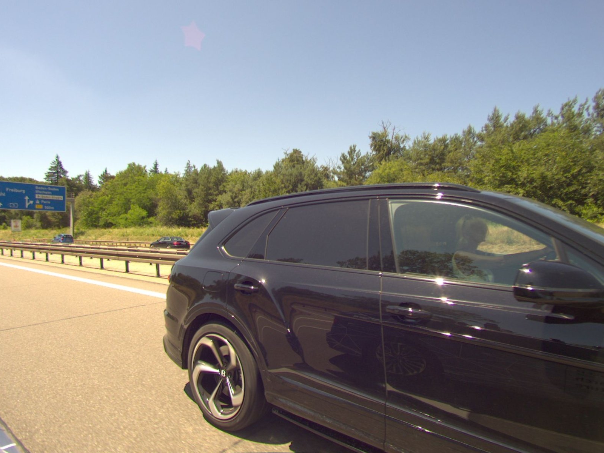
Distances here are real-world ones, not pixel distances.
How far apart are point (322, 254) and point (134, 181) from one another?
7858 cm

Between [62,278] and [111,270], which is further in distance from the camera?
[111,270]

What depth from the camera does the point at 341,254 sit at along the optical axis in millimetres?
3479

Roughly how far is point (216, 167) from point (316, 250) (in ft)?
245

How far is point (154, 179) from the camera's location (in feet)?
242

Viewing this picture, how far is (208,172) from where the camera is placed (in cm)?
6836

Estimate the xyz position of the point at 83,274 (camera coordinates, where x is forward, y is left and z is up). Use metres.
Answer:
(11.75, 7.04, -1.52)

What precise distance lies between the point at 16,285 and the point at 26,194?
212ft

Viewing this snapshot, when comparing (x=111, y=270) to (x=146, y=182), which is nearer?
(x=111, y=270)

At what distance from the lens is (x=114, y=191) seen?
251 ft

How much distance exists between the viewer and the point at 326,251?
3890 mm

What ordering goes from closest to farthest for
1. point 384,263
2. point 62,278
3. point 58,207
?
point 384,263 < point 62,278 < point 58,207

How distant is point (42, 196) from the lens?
6250 cm

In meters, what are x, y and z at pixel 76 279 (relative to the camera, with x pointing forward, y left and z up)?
(10.76, 6.70, -1.52)

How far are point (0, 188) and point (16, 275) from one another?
6089cm

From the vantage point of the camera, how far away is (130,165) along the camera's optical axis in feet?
251

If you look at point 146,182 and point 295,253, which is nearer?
point 295,253

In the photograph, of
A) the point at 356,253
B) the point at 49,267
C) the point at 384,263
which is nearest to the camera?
the point at 384,263

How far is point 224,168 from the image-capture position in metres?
68.3

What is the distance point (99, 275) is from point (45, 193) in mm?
64334

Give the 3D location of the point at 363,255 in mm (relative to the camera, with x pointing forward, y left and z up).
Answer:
(3381, -543, -249)

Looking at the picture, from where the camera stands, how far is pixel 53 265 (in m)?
14.7

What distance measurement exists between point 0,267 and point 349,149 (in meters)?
45.7
